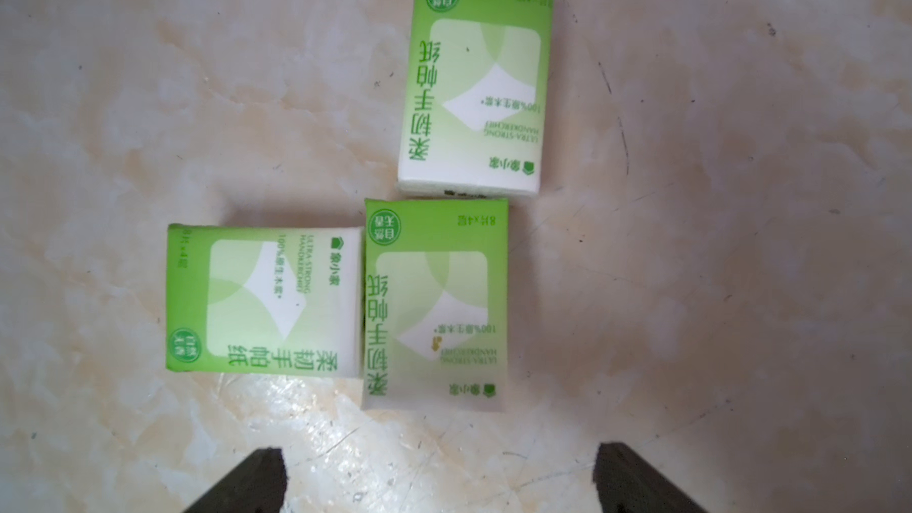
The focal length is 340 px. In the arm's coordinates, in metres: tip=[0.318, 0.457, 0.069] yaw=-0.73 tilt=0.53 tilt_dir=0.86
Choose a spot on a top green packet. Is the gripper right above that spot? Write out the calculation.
Top green packet: pixel (471, 140)
Spot straight below the gripper: (435, 413)
Offset right in the picture ≈ 0.013 m
Offset up in the picture ≈ 0.100 m
Picture right, in the arm's axes = (cos(yaw), sin(yaw)) = (cos(-0.73), sin(-0.73)) = (0.745, -0.667)
Picture up, in the arm's axes = (-sin(yaw), cos(yaw)) = (0.667, 0.745)
Move = offset right × picture right + offset up × picture up = 0.013 × (0.745, -0.667) + 0.100 × (0.667, 0.745) = (0.076, 0.066) m
New position = tip + move = (0.318, 0.457) + (0.076, 0.066) = (0.394, 0.523) m
Distance to move = √(0.076² + 0.066²) = 0.101 m
Lined up (within 0.02 m)? 0.101 ≥ 0.02, so no
